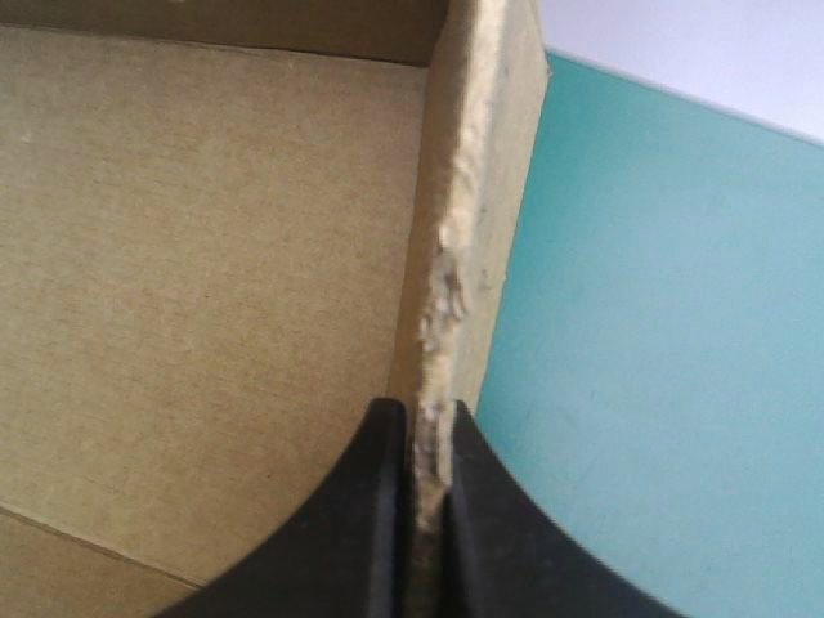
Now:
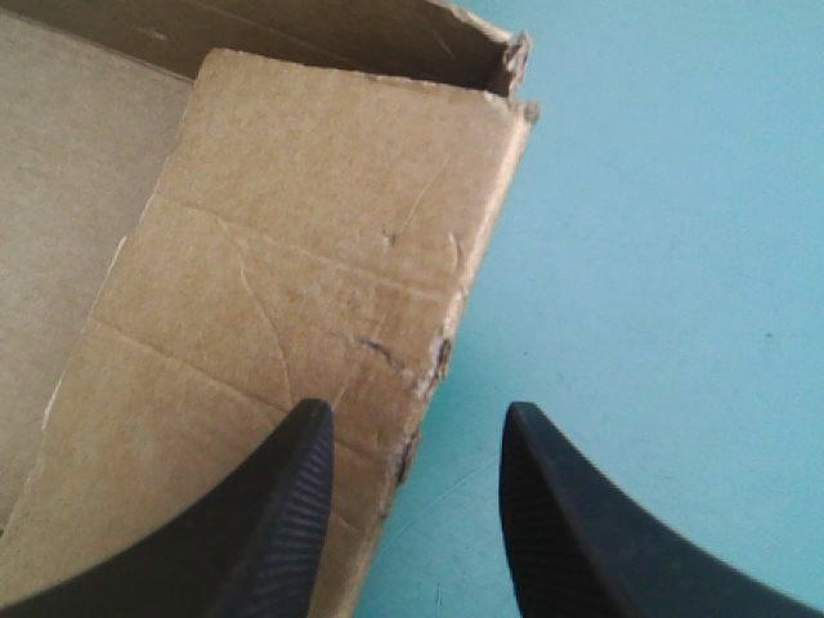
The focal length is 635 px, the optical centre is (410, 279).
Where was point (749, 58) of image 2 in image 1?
out of view
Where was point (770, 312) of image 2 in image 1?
out of view
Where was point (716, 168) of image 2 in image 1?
out of view
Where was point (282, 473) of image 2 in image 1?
on the gripper
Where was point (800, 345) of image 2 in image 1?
out of view
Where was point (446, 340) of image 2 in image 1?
moved
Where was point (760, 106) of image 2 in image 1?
out of view
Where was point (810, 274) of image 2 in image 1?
out of view
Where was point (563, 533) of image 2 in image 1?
on the gripper
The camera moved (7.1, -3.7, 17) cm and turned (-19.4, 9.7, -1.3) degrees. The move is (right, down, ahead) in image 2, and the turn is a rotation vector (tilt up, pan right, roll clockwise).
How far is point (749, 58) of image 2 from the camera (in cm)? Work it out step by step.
Match in image 1: out of view, so can't triangulate
Depth ≈ 24.5 cm
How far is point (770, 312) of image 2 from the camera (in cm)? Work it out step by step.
Match in image 1: out of view, so can't triangulate
Depth ≈ 24.2 cm
